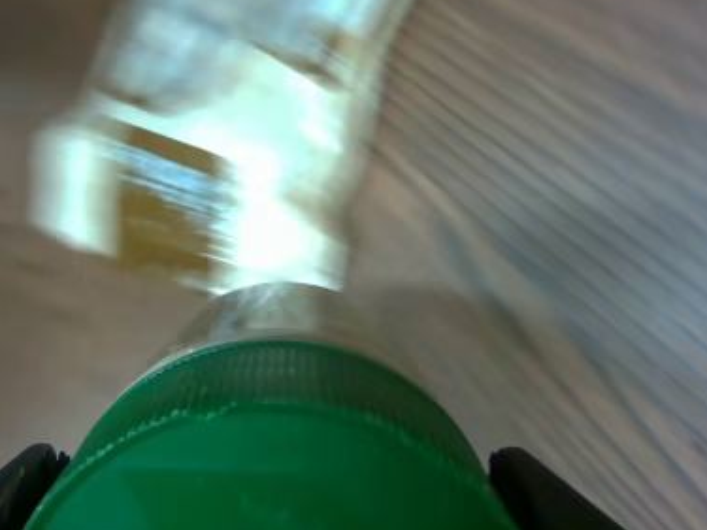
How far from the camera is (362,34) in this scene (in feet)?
0.761

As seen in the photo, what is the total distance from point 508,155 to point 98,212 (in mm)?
187

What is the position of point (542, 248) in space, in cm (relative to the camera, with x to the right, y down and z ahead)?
(6.7, -0.6, 22.6)

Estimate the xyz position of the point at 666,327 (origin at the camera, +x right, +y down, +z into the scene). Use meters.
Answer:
(0.102, 0.020, 0.211)

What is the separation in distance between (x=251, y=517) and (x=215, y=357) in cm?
2.2

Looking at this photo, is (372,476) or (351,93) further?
(351,93)

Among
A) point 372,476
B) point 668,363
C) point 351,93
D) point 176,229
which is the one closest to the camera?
point 372,476

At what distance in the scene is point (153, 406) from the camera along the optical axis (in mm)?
72

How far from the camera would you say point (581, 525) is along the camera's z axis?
72mm

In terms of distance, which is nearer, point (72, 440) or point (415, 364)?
point (415, 364)

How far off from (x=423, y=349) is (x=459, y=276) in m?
0.031

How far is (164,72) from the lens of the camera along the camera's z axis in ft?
0.871

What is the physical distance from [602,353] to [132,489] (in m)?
0.185

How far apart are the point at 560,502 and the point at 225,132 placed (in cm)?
19.4

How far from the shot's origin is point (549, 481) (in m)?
0.083

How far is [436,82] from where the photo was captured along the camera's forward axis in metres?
0.244

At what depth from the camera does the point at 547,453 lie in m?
0.220

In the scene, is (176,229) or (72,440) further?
(72,440)

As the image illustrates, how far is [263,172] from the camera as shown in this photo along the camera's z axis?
0.756 ft

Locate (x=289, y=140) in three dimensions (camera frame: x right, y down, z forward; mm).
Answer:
(-25, -47, 231)

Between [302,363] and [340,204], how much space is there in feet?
0.571

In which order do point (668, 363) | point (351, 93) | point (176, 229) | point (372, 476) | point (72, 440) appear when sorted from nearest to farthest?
point (372, 476) < point (668, 363) < point (351, 93) < point (176, 229) < point (72, 440)

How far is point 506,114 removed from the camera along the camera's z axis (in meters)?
0.234
